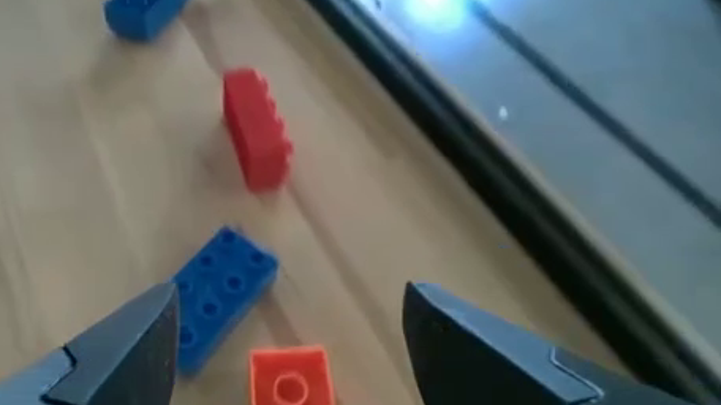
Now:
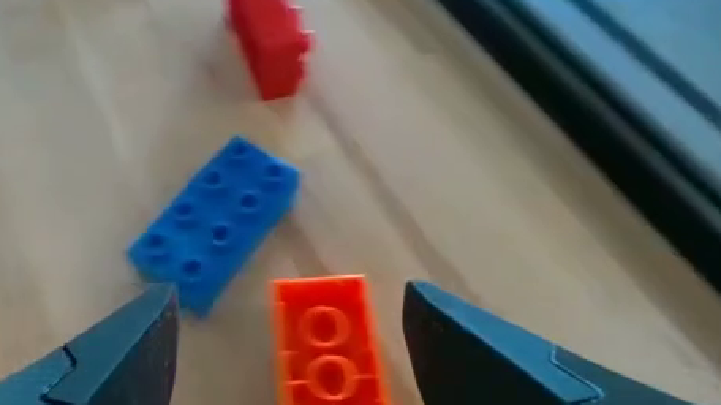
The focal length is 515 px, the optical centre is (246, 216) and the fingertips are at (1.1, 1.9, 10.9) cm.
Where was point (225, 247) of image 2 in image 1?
[213, 321]
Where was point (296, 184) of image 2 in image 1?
[274, 270]
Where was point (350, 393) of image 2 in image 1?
out of view
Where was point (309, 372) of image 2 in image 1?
out of view
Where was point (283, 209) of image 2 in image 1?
[263, 291]
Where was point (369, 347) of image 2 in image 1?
out of view
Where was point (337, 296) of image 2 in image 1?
[303, 365]
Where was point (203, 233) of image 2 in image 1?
[195, 308]
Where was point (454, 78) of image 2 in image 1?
[416, 180]
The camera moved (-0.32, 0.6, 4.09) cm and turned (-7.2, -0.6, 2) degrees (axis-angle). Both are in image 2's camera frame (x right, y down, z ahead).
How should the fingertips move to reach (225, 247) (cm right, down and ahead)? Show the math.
Match in image 1: (213, 321)
Lens distortion: small
With the camera's turn undone = (213, 321) rotated by (7.2, 0.6, -2) degrees = (221, 256)
Shift in y = 256 − 247 = 9 px, too small to triangulate
Estimated depth ≈ 17.8 cm
Right of the camera = (x − centre x) × depth / focal length = (225 − 246) × 17.8 / 515 = -0.7 cm
Down from the camera = (y − centre y) × depth / focal length = (247 − 216) × 17.8 / 515 = 1.1 cm
From the fingertips = (right, down, depth) − fingertips = (-0.7, 1.1, 17.8) − (1.1, 1.9, 10.9) = (-1.8, -0.8, 6.9) cm
Is that point where the fingertips would close? no
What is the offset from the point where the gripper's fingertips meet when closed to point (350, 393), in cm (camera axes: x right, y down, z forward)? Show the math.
Match in image 1: out of view, so can't triangulate
Estimated depth ≈ 15.2 cm
Right of the camera = (x − centre x) × depth / focal length = (350 − 246) × 15.2 / 515 = 3.1 cm
Down from the camera = (y − centre y) × depth / focal length = (393 − 216) × 15.2 / 515 = 5.2 cm
From the fingertips = (right, down, depth) − fingertips = (3.1, 5.2, 15.2) − (1.1, 1.9, 10.9) = (2.0, 3.3, 4.3) cm
Is that point where the fingertips would close? no
